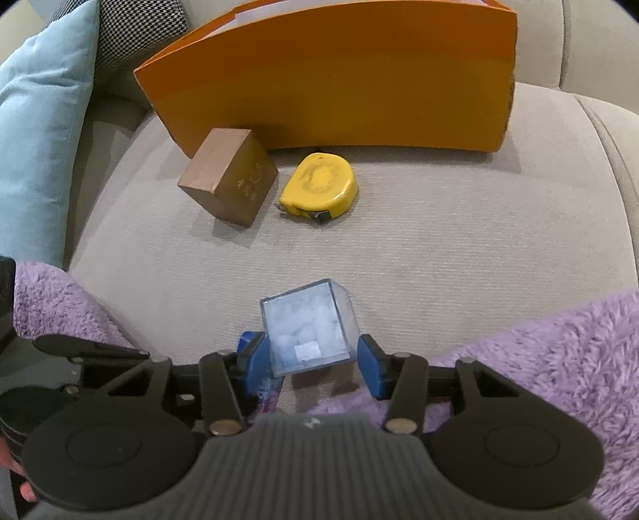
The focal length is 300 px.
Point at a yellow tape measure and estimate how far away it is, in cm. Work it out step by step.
Pixel: (320, 186)
Edge pixels: (293, 171), (349, 209)
Size in the image = √((349 − 293)² + (209 − 171)²) = 68 px
True size ≈ 4.9 cm
Distance = focal length × true size / size in the image = 300 × 4.9 / 68 = 21.6 cm
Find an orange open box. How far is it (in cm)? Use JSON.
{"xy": [339, 80], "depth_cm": 17.1}
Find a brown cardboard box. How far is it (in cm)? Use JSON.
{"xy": [227, 183], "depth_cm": 18.7}
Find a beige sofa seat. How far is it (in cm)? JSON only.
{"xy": [439, 240], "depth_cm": 18.8}
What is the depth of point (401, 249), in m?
0.19
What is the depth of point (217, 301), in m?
0.21
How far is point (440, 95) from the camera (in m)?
0.16
